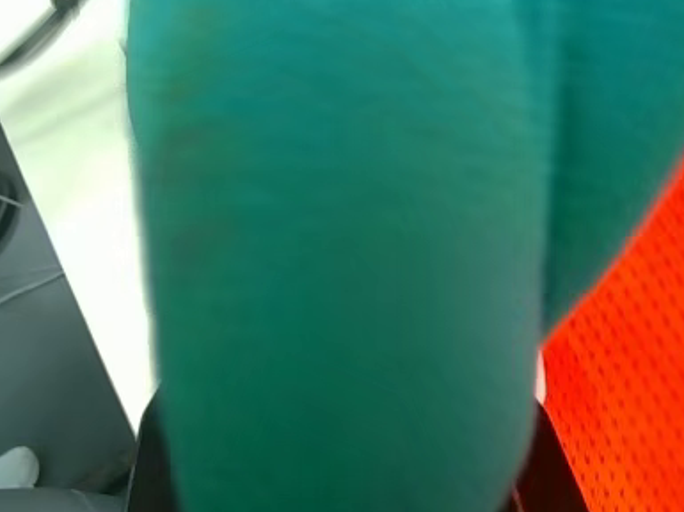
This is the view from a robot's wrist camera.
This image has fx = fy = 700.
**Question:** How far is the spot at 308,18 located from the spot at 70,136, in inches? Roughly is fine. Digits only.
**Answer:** 12

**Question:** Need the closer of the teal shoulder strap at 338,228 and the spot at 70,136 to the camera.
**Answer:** teal shoulder strap at 338,228

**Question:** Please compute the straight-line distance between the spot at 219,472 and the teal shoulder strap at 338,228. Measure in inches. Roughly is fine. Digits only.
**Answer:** 1

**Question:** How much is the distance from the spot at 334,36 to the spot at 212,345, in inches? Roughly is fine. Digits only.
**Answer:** 1

